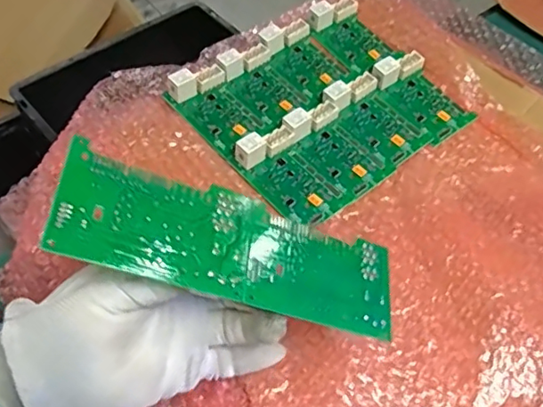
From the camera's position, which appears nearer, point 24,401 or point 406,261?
point 24,401

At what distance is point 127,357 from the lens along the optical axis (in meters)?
0.292

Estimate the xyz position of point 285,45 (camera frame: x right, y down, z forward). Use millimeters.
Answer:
(14, -164, 574)

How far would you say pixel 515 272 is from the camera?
0.426 meters

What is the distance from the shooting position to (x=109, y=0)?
1.416m

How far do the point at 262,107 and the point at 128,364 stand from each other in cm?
30.1

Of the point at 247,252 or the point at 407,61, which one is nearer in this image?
the point at 247,252

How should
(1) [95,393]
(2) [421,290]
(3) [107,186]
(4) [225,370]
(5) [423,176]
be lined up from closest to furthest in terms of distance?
(3) [107,186] → (1) [95,393] → (4) [225,370] → (2) [421,290] → (5) [423,176]

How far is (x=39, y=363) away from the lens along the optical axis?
0.274 m

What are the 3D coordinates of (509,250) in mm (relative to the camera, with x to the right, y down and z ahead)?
(189, 37, 443)

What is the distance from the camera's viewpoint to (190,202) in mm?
282

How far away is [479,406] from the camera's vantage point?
1.207ft

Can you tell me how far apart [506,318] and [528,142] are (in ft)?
0.650

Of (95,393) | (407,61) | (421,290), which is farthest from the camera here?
(407,61)

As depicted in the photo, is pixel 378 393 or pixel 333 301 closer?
pixel 333 301

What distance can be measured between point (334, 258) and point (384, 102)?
0.849 feet

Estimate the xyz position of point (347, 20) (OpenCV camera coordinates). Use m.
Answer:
(0.082, -0.197, 0.594)

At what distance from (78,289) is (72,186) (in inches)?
2.18

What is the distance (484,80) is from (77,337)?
446mm

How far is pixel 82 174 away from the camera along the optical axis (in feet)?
0.843

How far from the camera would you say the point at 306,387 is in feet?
1.183

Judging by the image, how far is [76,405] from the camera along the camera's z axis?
0.287m

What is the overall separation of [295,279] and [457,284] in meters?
0.165
